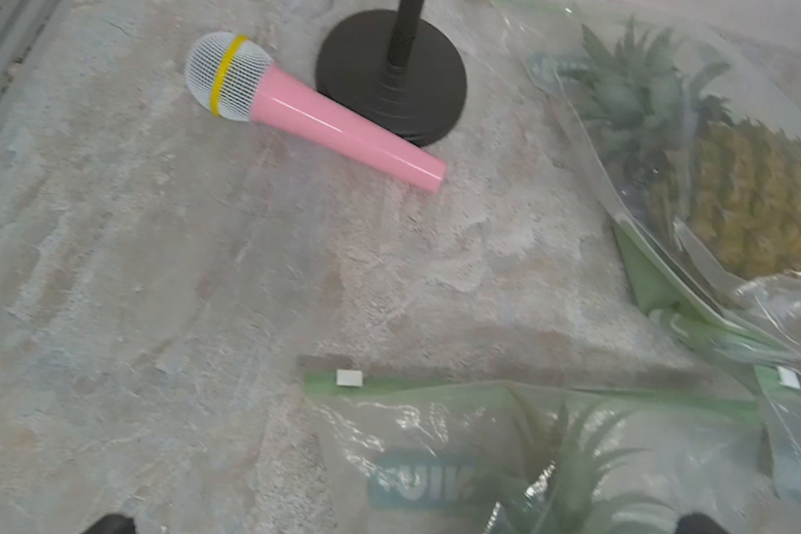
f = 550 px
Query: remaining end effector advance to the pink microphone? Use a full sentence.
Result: Ignoring sideways offset, the pink microphone is ahead of the fingertips along the gripper's axis by 27.7 centimeters.
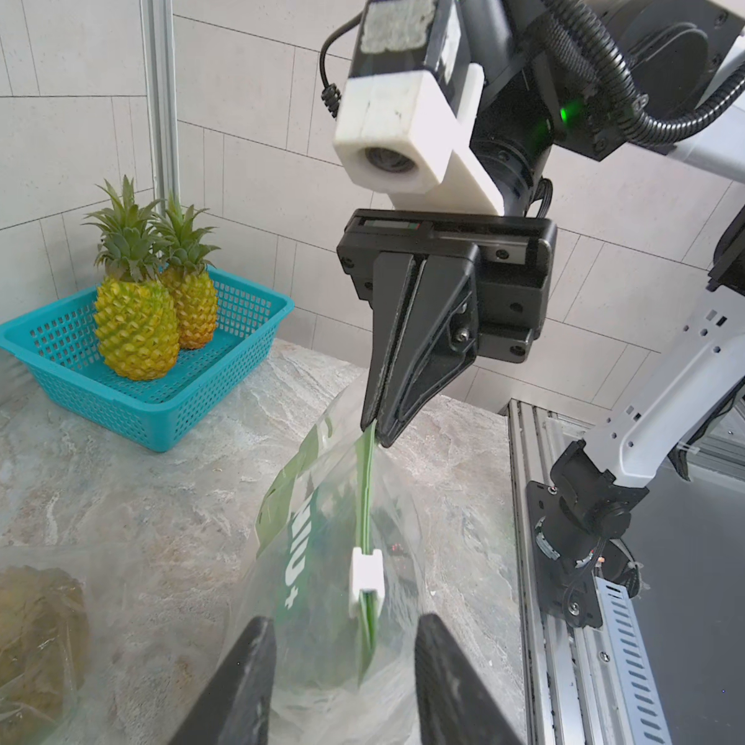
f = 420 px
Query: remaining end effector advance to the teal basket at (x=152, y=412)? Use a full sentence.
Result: Ignoring sideways offset, the teal basket at (x=152, y=412) is ahead of the fingertips along the gripper's axis by 33.0 centimeters.
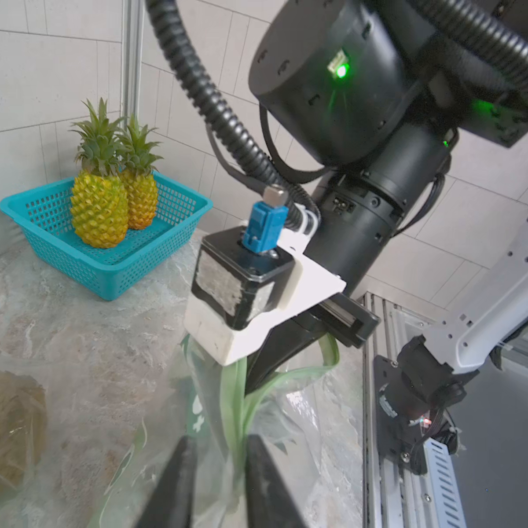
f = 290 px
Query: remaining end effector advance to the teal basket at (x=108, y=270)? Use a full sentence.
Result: Ignoring sideways offset, the teal basket is ahead of the fingertips along the gripper's axis by 34.1 centimeters.
